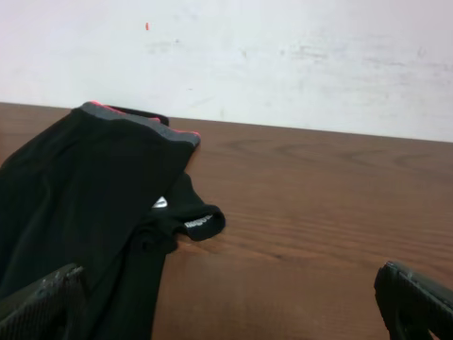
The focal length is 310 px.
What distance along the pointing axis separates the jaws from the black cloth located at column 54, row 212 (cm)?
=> 19.1
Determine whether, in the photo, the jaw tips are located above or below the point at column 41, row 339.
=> above
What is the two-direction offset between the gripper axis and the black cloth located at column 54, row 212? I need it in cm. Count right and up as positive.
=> [-18.5, -10.4]
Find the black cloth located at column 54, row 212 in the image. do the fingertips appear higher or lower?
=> lower
